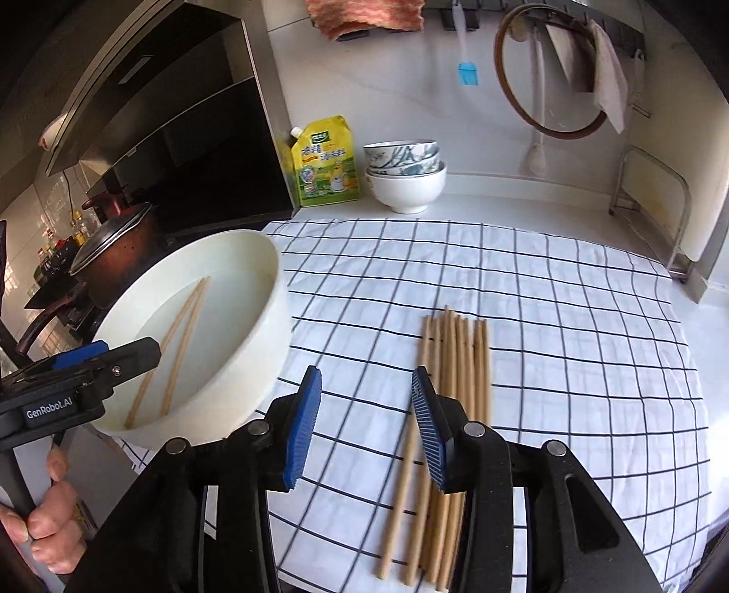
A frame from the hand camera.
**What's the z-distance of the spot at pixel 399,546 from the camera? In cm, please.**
13.7

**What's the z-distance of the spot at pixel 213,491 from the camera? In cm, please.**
17.4

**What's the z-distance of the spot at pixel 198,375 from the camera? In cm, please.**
24.1

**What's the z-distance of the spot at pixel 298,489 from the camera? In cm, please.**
17.5

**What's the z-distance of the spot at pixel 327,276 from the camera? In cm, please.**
35.1

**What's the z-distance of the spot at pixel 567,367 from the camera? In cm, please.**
20.6

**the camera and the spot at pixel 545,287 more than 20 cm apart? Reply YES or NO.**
YES

